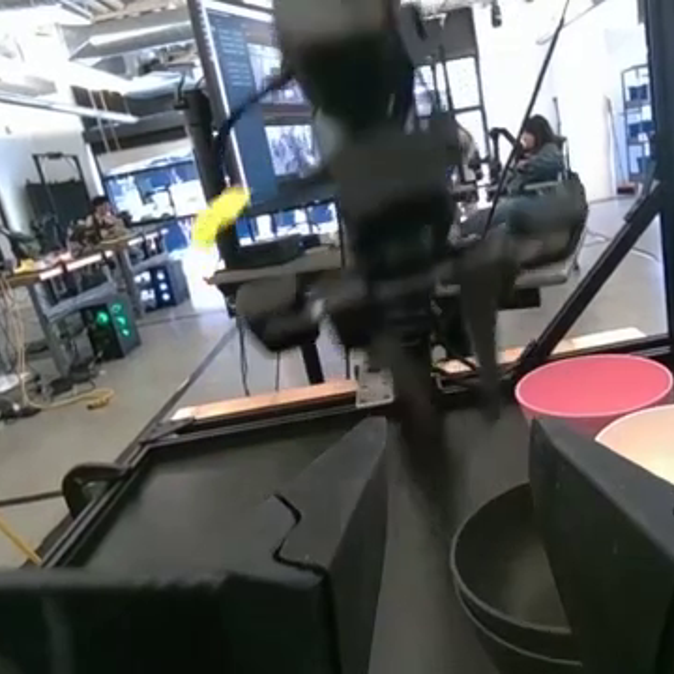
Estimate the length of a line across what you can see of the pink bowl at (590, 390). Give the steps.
Real span: about 14.4 cm
Opposite edges: (517, 396), (665, 396)
Span in pixels = 665 - 517 = 148 px
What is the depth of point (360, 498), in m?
0.076
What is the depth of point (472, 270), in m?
0.314
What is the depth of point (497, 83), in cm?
490.9
